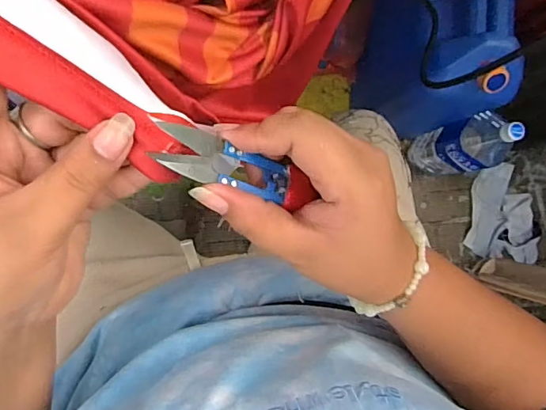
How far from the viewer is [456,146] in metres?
0.90

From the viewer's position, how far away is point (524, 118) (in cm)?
103.9

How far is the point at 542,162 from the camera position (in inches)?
44.59

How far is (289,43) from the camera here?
346mm

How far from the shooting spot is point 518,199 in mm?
1109

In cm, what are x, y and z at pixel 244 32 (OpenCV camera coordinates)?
(-2.0, -12.0, 33.5)

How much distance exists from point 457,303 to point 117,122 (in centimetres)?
21.0

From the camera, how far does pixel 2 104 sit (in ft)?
0.67

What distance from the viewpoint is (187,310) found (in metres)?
0.39

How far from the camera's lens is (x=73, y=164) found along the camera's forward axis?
20.1 cm

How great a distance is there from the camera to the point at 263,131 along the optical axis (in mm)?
222

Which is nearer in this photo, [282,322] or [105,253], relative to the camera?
[282,322]

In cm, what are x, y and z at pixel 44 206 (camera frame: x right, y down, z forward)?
(-9.4, 0.0, 19.9)

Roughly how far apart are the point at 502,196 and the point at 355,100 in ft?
1.35

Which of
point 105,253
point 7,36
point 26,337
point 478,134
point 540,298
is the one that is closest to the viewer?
point 7,36

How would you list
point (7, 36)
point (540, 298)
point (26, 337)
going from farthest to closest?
point (540, 298)
point (26, 337)
point (7, 36)

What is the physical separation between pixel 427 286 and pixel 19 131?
22.1 centimetres

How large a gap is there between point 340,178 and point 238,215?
0.05 m

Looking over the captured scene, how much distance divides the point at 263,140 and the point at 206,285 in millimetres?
206

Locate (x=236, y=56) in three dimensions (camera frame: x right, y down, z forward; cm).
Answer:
(-2.6, -10.6, 34.5)

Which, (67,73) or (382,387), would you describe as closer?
(67,73)

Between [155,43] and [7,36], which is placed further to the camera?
[155,43]

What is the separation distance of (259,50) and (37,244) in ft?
0.70
